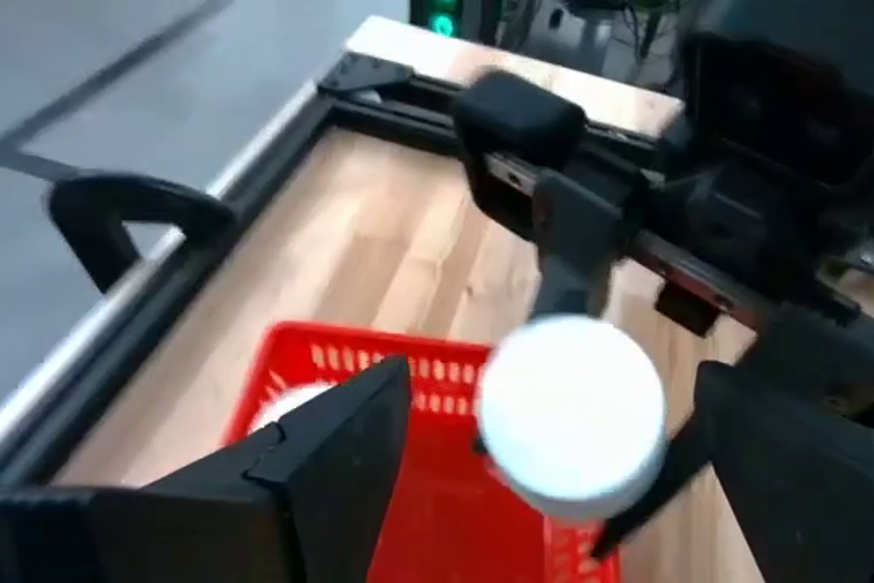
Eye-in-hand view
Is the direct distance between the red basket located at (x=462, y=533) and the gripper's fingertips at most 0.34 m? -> yes
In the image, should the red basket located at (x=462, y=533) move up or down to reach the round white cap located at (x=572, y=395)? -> up
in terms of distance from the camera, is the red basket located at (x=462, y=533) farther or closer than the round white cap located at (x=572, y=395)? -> farther
